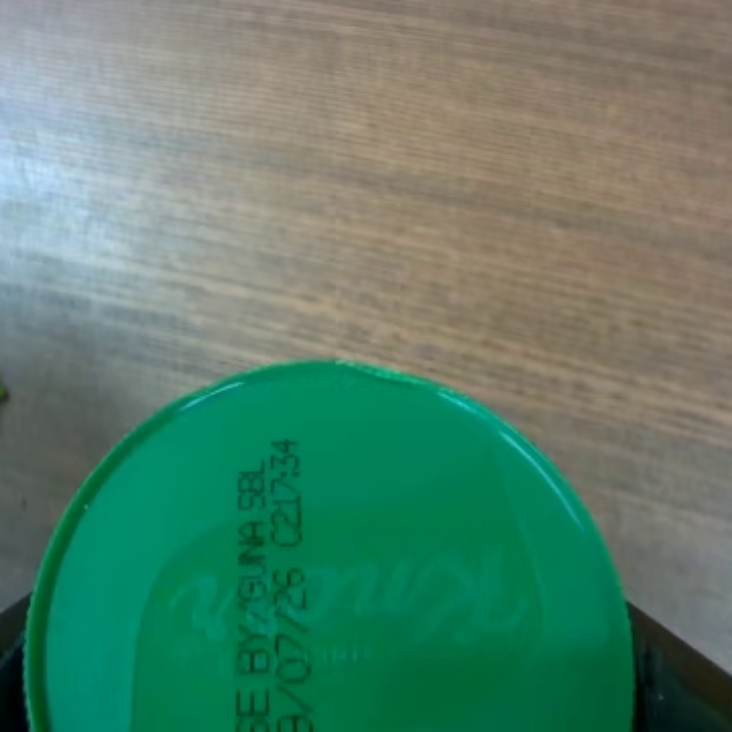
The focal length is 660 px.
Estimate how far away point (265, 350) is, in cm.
19.2
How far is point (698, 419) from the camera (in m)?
0.178
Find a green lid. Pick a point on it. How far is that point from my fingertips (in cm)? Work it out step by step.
Where the fingertips would meet: at (327, 607), depth ≈ 9.5 cm
Green lid: at (328, 570), depth ≈ 6.8 cm
Ahead = object depth - fingertip depth = 6.8 - 9.5 = -2.7 cm
Right of the fingertips ≈ 0.0 cm
Down from the fingertips ≈ -1.4 cm
Distance = √(ahead² + right² + down²) = √((-2.7)² + 0.0² + (-1.4)²) = 3.0 cm
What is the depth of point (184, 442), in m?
0.072
